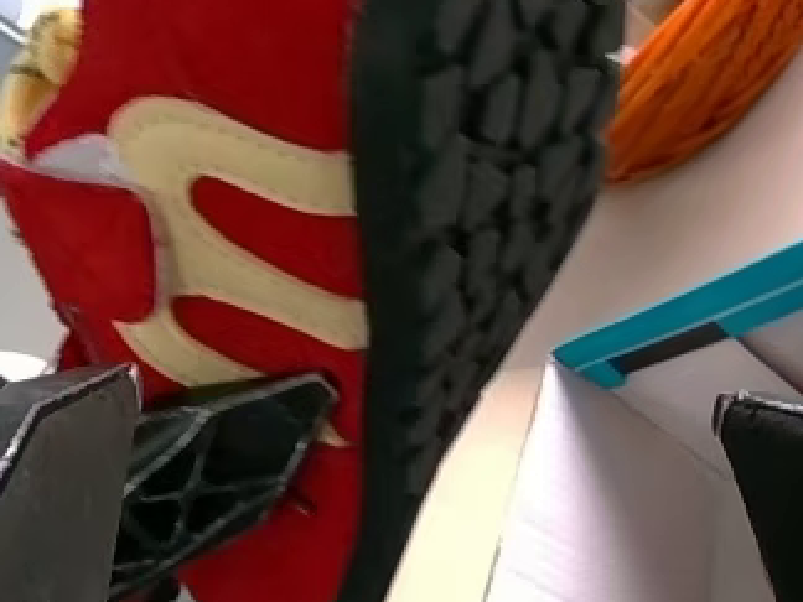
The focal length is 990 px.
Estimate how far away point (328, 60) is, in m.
0.116
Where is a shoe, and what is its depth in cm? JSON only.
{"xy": [313, 152], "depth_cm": 12.3}
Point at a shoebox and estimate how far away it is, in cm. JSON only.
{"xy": [628, 598], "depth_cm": 30.5}
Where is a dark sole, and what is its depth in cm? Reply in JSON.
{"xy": [484, 78], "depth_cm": 11.8}
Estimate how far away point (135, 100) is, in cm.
13.2
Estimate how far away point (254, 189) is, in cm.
13.1
